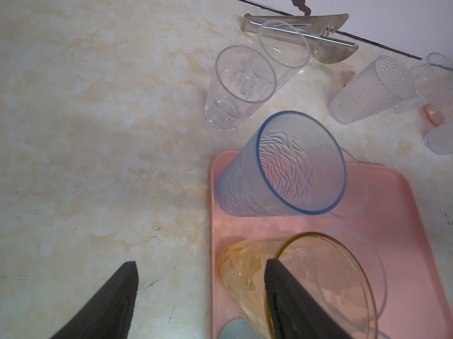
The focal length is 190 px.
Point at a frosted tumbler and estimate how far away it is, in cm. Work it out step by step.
Location: (380, 87)
Opposite edges: (359, 73), (379, 112)
Size in the image = sqrt((379 - 359)^2 + (112 - 73)^2) = 44 px
Physical size: about 6.9 cm
Depth = focal length * physical size / size in the image = 190 * 6.9 / 44 = 29.8 cm
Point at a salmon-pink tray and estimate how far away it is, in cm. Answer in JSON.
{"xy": [417, 319], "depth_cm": 28.7}
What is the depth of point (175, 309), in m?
0.23
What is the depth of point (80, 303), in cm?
20.7
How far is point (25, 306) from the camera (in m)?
0.20
